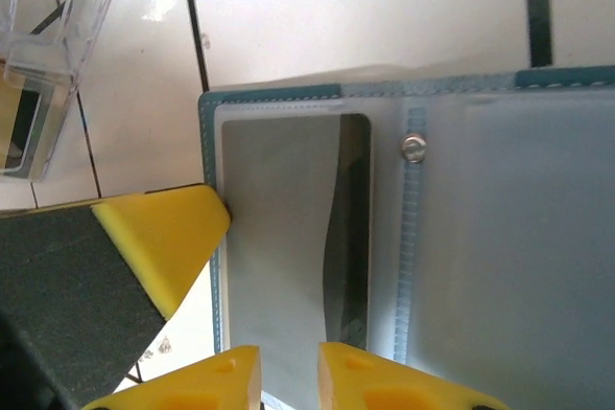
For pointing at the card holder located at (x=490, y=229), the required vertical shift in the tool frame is up.
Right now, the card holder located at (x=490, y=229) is 5 cm from the gripper tips.
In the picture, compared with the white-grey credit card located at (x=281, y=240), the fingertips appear lower.
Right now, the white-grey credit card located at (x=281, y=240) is 4 cm from the gripper tips.
